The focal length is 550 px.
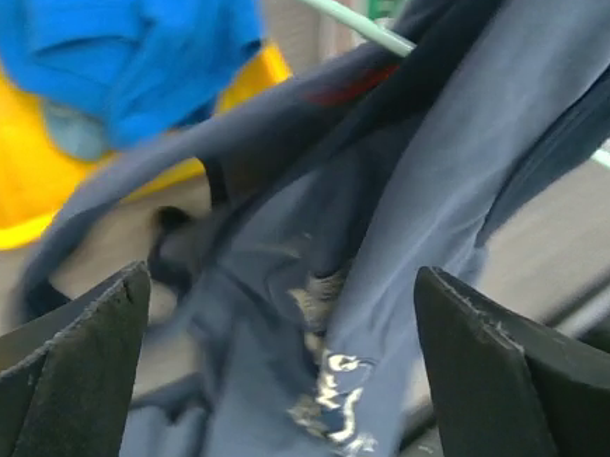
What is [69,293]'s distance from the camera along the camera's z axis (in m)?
0.41

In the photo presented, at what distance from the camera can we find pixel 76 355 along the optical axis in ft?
0.32

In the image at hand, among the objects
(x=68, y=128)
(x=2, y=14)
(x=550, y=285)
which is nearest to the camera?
(x=2, y=14)

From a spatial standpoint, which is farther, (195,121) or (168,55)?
(195,121)

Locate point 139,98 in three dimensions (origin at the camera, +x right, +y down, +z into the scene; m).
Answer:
(-0.115, -0.090, 0.376)

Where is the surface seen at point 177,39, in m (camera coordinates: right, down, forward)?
(-0.087, -0.129, 0.370)

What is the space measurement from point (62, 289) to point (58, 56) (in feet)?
0.56

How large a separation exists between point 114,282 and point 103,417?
30 millimetres

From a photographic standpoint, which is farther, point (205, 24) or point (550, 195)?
point (550, 195)

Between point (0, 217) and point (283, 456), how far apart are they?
261mm

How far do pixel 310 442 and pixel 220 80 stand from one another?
270 millimetres

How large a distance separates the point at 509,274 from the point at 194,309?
0.996 ft

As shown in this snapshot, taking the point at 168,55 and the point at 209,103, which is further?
the point at 209,103

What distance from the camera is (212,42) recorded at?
15.49 inches

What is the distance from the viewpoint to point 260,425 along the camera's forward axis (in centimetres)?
38.6

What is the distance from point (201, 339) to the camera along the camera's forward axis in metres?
0.41

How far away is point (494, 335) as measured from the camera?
9.6 cm

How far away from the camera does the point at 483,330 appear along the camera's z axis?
101mm

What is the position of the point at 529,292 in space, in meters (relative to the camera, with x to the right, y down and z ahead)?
(0.214, 0.061, 0.529)

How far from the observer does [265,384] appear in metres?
0.39

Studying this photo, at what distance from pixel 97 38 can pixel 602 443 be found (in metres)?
0.39

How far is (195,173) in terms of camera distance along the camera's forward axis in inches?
17.44

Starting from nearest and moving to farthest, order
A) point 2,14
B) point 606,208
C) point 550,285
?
point 2,14
point 550,285
point 606,208
